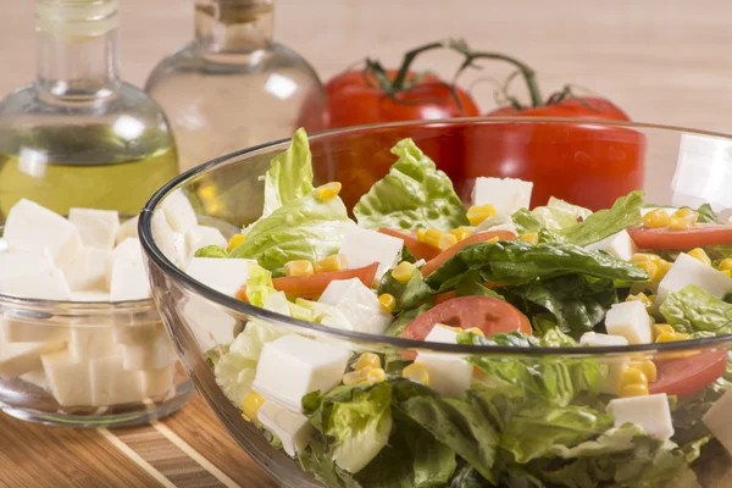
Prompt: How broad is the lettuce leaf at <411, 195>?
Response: 3.8cm

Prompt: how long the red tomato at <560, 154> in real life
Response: 7.3cm

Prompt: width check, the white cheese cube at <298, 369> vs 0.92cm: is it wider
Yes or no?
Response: yes

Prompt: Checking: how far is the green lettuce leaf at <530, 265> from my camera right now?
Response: 56.4cm

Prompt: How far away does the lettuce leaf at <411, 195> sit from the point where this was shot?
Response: 68.1cm

